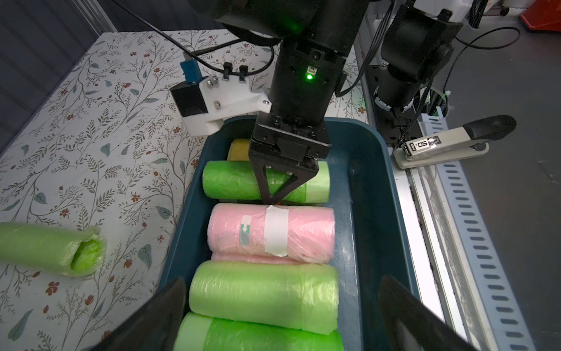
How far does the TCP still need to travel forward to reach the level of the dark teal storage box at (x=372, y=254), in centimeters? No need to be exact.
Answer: 12 cm
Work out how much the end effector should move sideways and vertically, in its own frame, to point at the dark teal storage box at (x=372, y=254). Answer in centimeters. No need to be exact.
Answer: 12 cm right, 11 cm down
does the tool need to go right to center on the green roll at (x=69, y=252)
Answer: No
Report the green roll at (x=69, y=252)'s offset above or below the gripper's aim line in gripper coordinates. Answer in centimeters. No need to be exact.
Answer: 10 cm down
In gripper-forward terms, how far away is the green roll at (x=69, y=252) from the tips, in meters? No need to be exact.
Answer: 0.11 m
